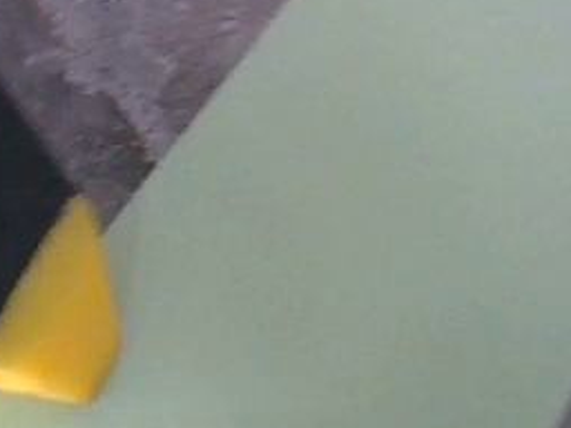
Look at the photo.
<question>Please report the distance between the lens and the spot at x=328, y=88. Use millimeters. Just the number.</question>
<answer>219</answer>
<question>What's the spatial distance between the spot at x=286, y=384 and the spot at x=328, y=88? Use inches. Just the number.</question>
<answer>2.9</answer>
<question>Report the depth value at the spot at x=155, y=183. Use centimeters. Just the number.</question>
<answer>22.0</answer>
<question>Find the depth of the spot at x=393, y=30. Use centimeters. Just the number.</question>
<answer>22.1</answer>
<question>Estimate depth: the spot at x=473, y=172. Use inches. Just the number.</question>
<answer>8.0</answer>
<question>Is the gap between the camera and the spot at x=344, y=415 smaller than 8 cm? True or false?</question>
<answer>False.</answer>
